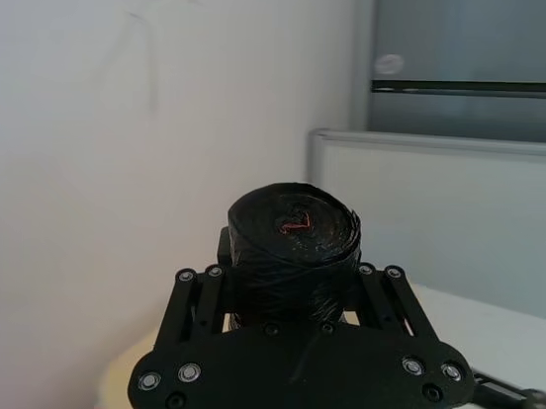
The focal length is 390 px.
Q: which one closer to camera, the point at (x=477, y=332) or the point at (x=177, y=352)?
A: The point at (x=177, y=352).
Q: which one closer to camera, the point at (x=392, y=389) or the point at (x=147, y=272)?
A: The point at (x=392, y=389).
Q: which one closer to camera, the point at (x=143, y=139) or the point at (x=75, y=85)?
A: The point at (x=75, y=85).
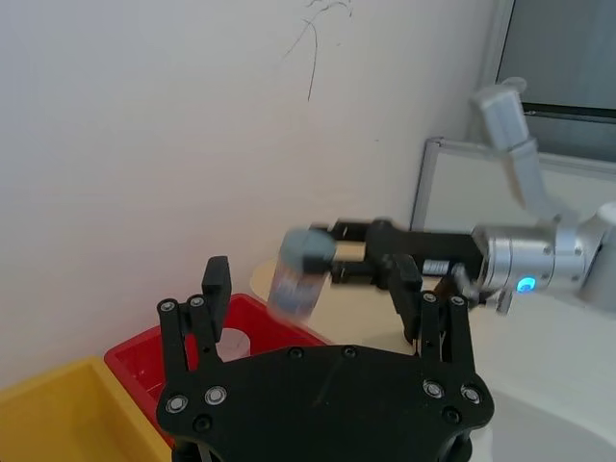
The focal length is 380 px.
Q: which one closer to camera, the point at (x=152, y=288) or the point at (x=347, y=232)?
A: The point at (x=347, y=232).
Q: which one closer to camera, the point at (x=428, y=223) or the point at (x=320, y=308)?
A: The point at (x=320, y=308).
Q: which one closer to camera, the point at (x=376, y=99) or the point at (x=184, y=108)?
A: The point at (x=184, y=108).
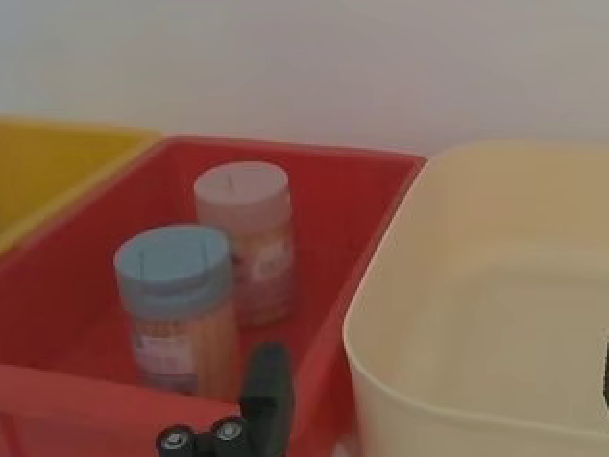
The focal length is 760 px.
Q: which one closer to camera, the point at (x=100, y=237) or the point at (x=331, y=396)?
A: The point at (x=331, y=396).
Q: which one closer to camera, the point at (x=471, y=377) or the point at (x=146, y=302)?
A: The point at (x=146, y=302).
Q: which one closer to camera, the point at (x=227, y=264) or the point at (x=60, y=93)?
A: The point at (x=227, y=264).
